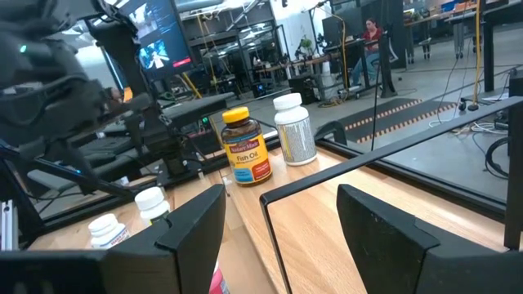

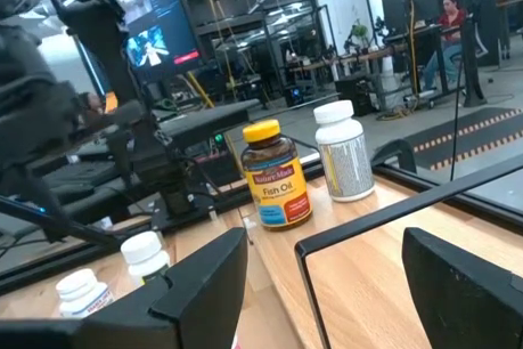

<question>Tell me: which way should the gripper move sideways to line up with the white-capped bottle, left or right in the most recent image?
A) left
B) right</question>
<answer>A)</answer>
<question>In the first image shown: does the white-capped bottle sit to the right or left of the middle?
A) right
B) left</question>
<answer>B)</answer>
